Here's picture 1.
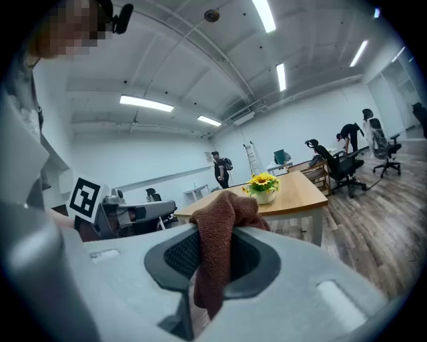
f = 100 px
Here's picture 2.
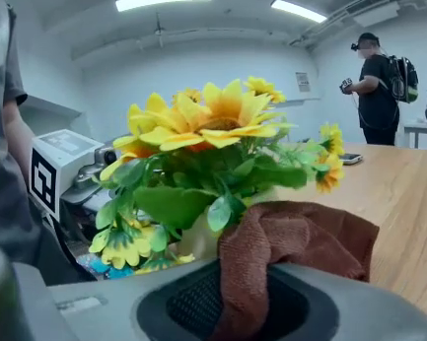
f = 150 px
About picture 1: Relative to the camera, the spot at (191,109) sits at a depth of 2.96 meters.
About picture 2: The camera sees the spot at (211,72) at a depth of 2.94 meters.
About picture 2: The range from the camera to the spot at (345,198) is 0.18 meters.
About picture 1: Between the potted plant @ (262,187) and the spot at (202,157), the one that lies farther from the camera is the spot at (202,157).
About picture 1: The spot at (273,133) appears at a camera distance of 3.75 meters.
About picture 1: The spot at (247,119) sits 4.10 meters from the camera.
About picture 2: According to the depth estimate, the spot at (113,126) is 2.77 meters from the camera.
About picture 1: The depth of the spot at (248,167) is 4.68 meters.
